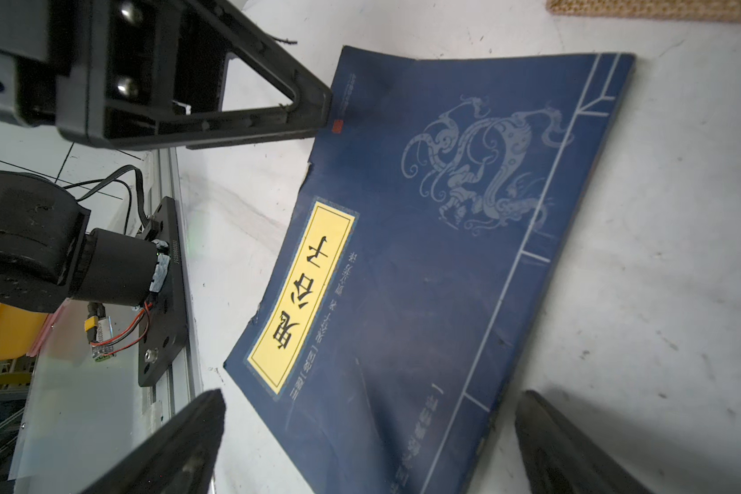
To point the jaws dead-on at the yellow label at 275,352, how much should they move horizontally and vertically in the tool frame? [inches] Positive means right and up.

-2.2, -1.8

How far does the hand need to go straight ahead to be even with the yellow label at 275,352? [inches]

2.5

